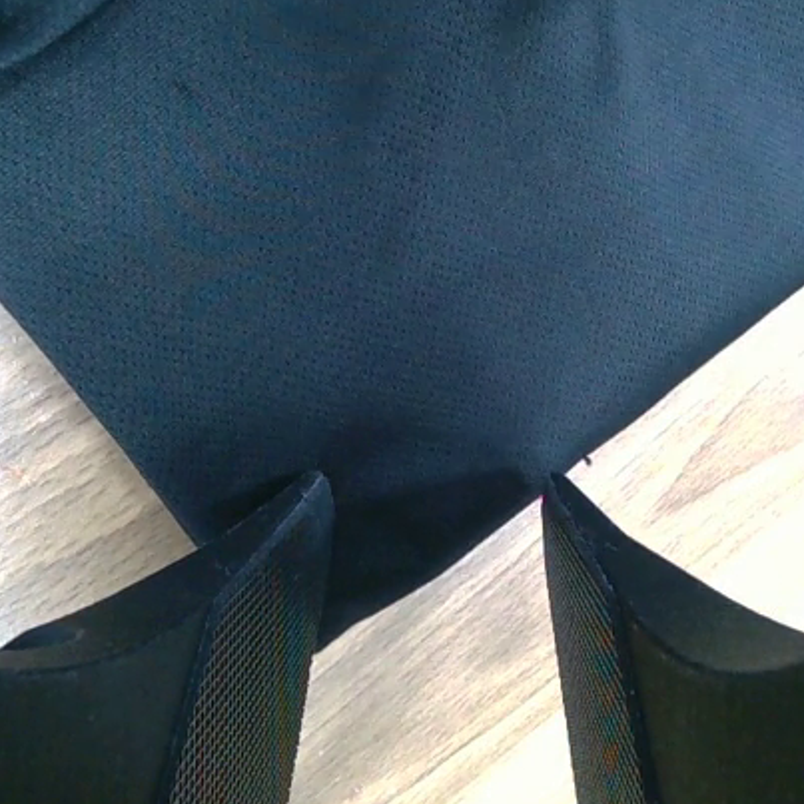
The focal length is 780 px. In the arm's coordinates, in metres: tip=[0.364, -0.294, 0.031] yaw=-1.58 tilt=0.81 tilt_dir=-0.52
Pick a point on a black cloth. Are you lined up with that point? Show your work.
Black cloth: pixel (382, 198)
Where the gripper would land if lowered straight down: (414, 480)
Offset right in the image ≈ -0.008 m
Offset up in the image ≈ 0.055 m
Image right, in the arm's axes = (cos(yaw), sin(yaw)) = (cos(-1.58), sin(-1.58)) = (-0.009, -1.000)
Image up, in the arm's axes = (-sin(yaw), cos(yaw)) = (1.000, -0.009)
Move = offset right × image right + offset up × image up = -0.008 × (-0.009, -1.000) + 0.055 × (1.000, -0.009) = (0.055, 0.008) m
Goal = tip + move = (0.364, -0.294) + (0.055, 0.008) = (0.419, -0.286) m
Length of the move = √(0.055² + 0.008²) = 0.056 m
Lined up (within 0.02 m)? 0.056 ≥ 0.02, so no
